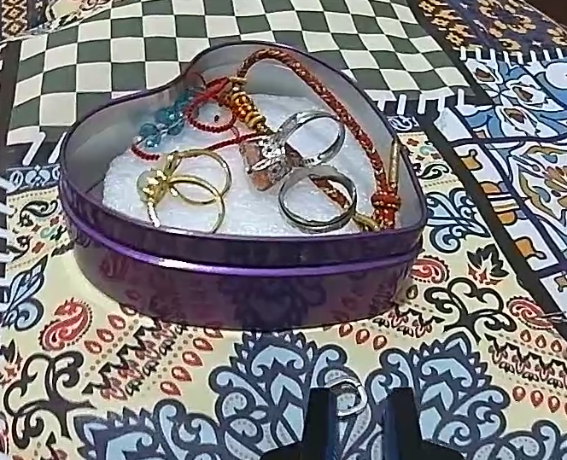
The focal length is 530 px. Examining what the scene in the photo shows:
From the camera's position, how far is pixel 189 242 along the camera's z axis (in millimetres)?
118

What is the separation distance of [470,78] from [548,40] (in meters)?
0.091

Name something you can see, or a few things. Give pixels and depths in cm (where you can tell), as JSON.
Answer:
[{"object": "heart tin", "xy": [236, 270], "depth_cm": 12.2}, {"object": "bed", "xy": [194, 356], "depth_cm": 13.0}, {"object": "small ring", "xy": [349, 395]}]

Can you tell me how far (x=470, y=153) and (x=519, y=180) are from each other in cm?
2.3

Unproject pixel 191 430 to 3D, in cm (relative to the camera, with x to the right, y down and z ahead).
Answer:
(-2.3, 4.6, 11.5)

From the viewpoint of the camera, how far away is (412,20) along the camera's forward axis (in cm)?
26.6

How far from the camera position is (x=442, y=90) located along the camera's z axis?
0.227 meters

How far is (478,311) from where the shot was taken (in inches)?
5.88

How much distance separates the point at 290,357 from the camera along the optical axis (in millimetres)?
134

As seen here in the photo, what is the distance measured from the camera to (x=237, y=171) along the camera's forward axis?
0.498ft

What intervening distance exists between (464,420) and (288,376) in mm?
46

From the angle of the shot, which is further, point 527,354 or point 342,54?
point 342,54

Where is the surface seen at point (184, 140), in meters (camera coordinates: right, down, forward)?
(-0.030, -0.027, 0.157)

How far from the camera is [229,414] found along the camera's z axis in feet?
0.393

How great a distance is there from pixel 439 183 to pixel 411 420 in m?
0.107

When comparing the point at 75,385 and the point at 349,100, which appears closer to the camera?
the point at 75,385

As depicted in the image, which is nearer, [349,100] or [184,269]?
[184,269]

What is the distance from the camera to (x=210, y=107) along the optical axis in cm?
16.9
